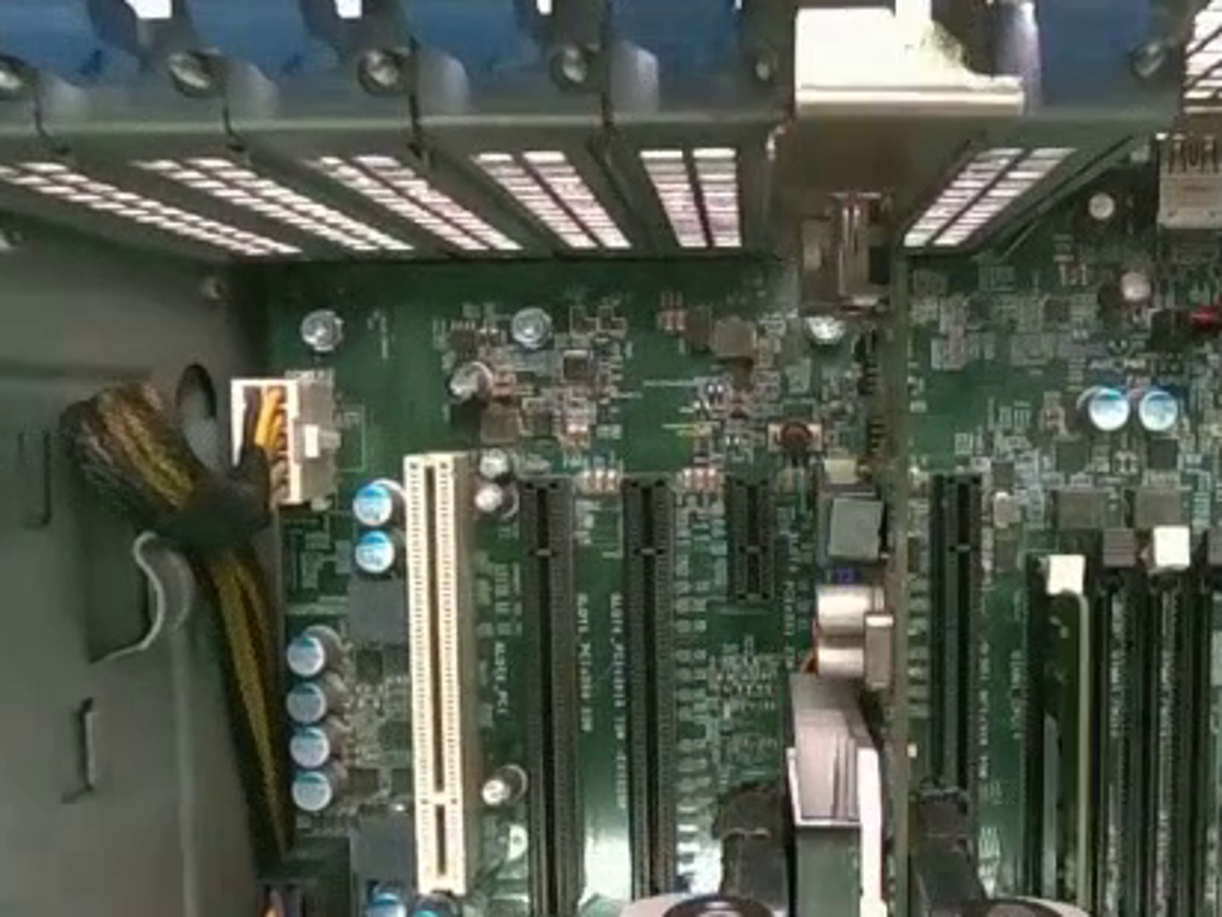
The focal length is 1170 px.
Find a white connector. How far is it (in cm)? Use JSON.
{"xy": [306, 449], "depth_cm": 21.3}
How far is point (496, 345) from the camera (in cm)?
23.3
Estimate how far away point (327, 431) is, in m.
0.222
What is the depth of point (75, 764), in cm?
17.7
